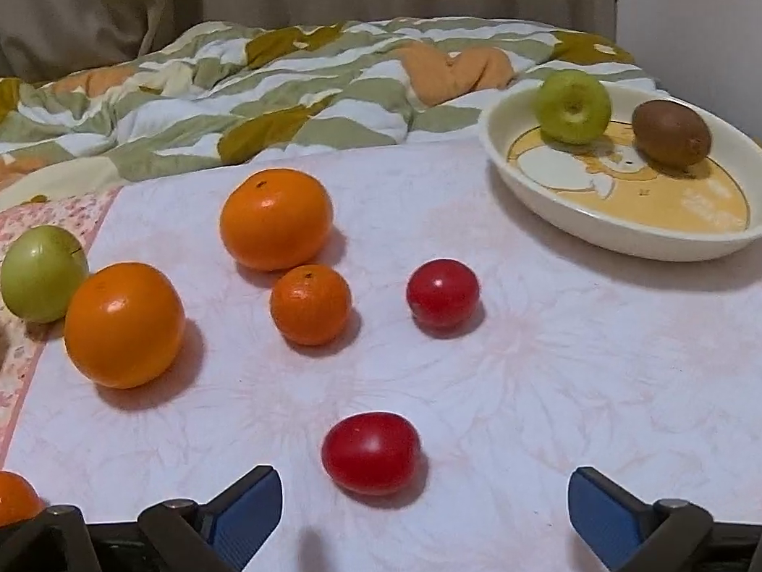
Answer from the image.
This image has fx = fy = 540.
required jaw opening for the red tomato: 0.035 metres
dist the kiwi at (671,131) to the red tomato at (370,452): 0.278 metres
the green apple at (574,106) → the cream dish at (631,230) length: 0.131 metres
